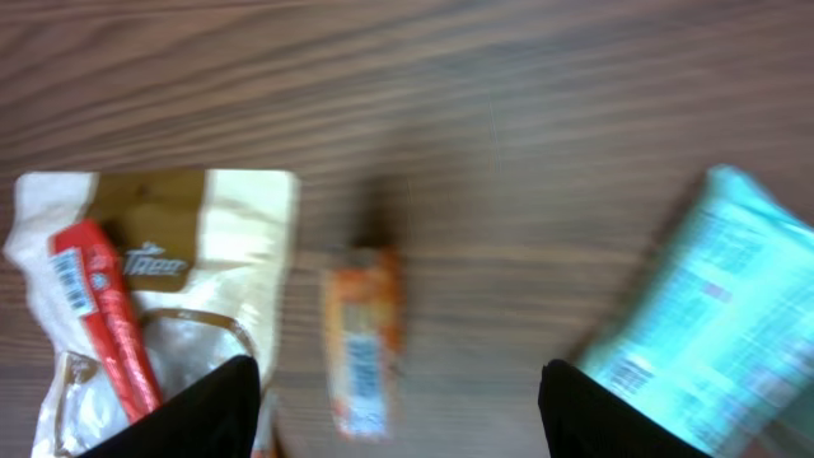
Prompt: Which is horizontally closer to the image's right edge, the teal packet seen at <705, 363> or the small orange packet seen at <360, 275>?
Response: the teal packet

Prompt: Once the picture is rotated 180 degrees, which would have the larger top-origin y pixel value, the small orange packet seen at <360, 275> or the teal packet seen at <705, 363>?
Response: the small orange packet

Prompt: If the snack bag seen at <193, 223> is the target, which direction of camera turn would correct the aim, right or left?
Response: left

Prompt: If the image were flipped top-to-bottom, would the small orange packet seen at <360, 275> lie to the right or left of the teal packet seen at <705, 363>?
Response: left

Prompt: Sorting detections by x descending, would the snack bag seen at <193, 223> come after or before an object sitting exactly at the image centre?
Response: after

